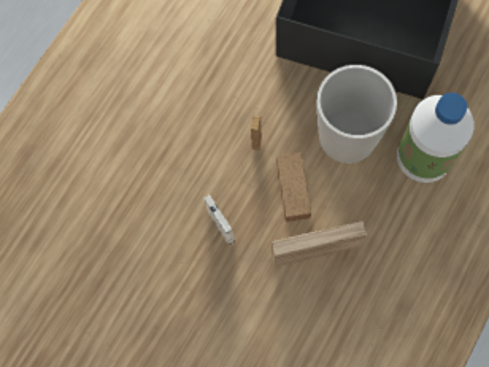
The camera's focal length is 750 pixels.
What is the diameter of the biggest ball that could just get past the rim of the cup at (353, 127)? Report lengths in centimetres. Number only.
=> 7.9
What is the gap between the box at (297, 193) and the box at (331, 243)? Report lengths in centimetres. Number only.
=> 3.1
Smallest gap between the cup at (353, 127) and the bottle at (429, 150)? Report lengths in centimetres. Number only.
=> 1.9
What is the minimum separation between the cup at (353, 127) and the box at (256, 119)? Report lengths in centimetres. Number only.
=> 6.3
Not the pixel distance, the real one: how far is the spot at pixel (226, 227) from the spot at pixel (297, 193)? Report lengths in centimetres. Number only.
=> 10.3
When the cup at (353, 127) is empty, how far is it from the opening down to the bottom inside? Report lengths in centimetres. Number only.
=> 9.8
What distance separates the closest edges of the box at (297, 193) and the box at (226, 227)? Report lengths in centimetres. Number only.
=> 6.3
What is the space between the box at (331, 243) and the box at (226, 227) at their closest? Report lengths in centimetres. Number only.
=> 4.5
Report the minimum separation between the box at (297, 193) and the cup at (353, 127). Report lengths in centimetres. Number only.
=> 2.7
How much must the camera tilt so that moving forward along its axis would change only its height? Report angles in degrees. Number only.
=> 18
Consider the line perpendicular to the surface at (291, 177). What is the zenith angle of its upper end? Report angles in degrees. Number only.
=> 0
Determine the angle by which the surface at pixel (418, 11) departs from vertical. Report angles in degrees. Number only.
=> 90
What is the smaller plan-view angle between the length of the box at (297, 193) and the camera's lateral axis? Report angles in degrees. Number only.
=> 82
